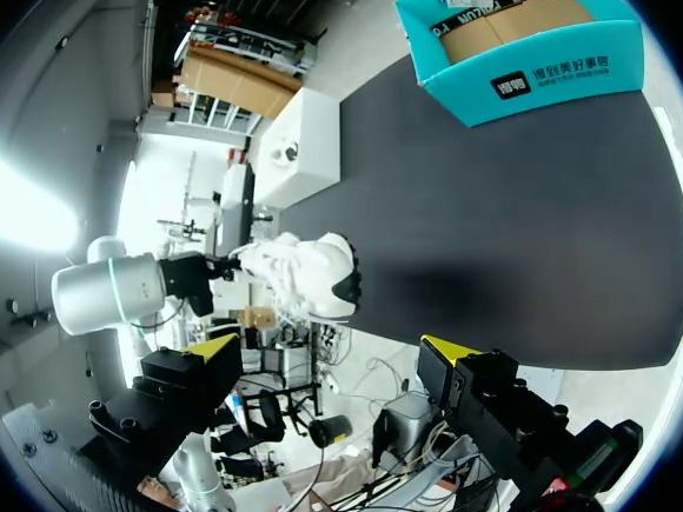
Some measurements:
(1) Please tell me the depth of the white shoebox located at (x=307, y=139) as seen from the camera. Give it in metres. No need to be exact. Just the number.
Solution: 0.64
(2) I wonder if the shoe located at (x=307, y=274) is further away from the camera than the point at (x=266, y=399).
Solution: nope
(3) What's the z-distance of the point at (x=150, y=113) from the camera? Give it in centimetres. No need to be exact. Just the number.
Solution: 338
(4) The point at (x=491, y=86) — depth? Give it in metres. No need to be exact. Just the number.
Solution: 0.25
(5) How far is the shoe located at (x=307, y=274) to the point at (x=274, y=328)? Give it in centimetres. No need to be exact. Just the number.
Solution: 255
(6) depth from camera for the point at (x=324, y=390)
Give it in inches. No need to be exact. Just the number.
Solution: 80
